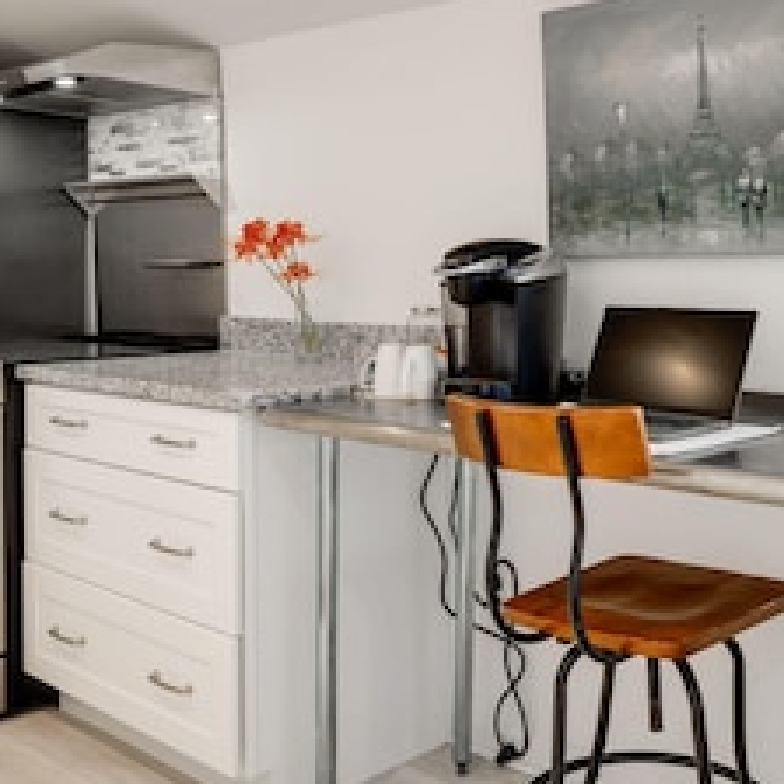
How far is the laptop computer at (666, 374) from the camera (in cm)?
222.5
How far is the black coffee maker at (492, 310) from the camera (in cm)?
242.6
